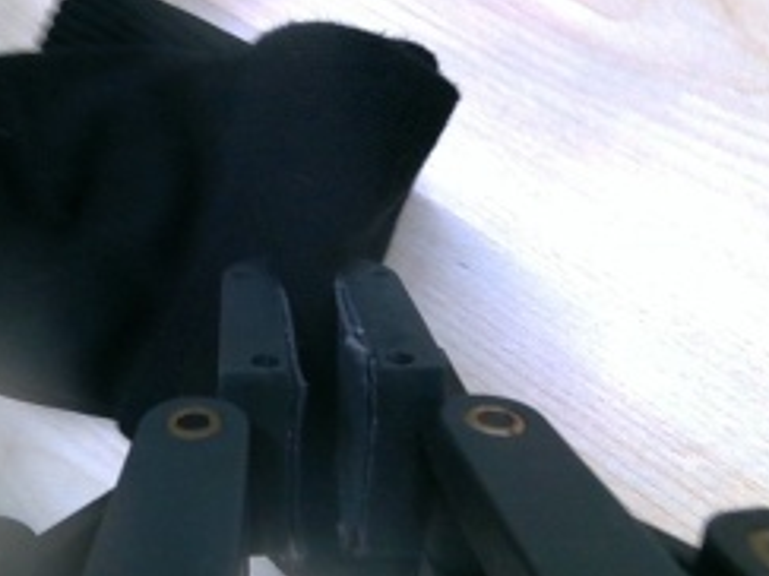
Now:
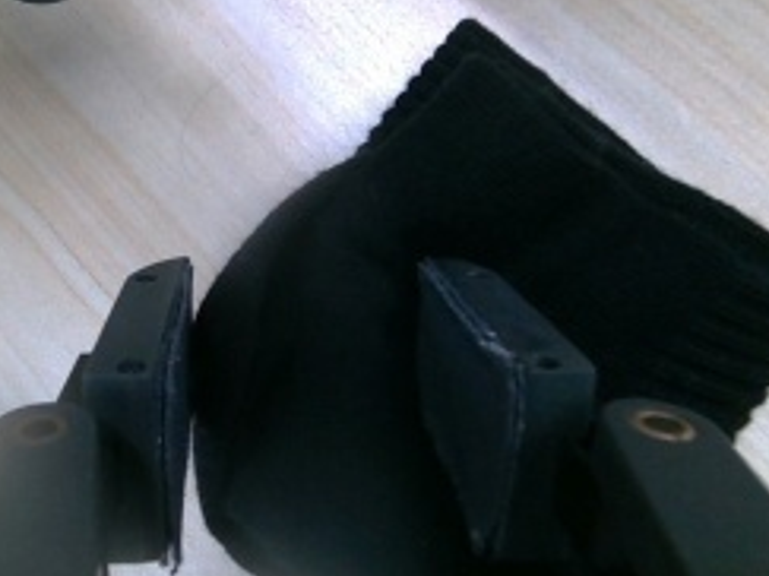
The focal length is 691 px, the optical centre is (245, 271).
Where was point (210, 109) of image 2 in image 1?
out of view
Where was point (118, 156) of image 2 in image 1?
out of view
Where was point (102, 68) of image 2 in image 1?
out of view
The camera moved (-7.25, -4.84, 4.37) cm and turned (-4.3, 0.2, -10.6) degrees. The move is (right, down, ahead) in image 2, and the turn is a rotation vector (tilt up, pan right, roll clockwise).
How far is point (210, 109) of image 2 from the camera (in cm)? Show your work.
Same point in image 1: out of view, so can't triangulate
Estimated depth ≈ 14.3 cm
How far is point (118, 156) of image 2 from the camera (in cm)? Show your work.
Same point in image 1: out of view, so can't triangulate
Estimated depth ≈ 14.8 cm
